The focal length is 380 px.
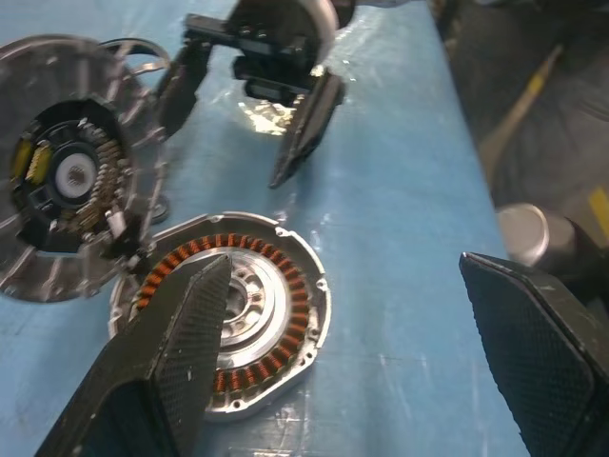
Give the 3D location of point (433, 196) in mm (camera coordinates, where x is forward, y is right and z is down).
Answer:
(270, 92, -27)

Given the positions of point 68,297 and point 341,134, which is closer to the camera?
point 68,297

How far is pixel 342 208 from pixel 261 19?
0.400 feet

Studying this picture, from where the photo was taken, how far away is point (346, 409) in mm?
180

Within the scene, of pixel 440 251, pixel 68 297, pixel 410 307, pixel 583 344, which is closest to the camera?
pixel 583 344

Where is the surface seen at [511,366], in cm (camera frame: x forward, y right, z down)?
(7.9, 4.3, 2.8)

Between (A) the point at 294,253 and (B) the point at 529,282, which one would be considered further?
(A) the point at 294,253

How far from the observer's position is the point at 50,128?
0.126 m

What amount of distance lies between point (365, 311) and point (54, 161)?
0.162 meters

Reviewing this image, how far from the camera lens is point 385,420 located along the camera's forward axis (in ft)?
0.590

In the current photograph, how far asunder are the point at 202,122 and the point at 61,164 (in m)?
0.161

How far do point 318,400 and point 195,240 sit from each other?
0.323 ft

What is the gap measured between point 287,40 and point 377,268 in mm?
139

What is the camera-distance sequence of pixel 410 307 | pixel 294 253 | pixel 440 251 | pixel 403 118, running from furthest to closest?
pixel 403 118 → pixel 440 251 → pixel 410 307 → pixel 294 253

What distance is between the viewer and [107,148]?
150mm

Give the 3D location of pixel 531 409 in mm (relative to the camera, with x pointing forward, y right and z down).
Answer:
(73, 44, 34)

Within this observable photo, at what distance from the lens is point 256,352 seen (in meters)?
0.163

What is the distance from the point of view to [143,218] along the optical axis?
17.0 cm

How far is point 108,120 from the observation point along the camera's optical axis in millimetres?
146

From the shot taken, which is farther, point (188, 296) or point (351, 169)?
point (351, 169)

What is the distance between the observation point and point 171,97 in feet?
0.715

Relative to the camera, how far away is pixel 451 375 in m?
0.196

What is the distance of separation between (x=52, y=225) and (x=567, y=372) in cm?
15.6
